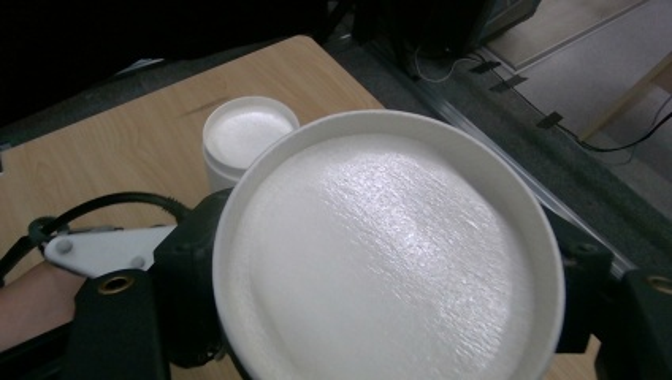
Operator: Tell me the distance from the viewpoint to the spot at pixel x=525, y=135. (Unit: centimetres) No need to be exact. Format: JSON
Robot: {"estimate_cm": 148}
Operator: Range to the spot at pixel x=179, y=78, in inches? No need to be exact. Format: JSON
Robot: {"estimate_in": 55}
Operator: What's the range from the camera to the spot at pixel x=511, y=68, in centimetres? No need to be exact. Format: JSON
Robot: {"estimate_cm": 170}
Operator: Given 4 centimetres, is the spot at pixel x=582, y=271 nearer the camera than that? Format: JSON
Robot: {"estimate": false}
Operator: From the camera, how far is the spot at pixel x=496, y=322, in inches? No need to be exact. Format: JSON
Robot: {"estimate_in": 3}
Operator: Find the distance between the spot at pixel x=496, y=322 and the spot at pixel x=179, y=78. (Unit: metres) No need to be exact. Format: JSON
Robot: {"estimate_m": 1.56}
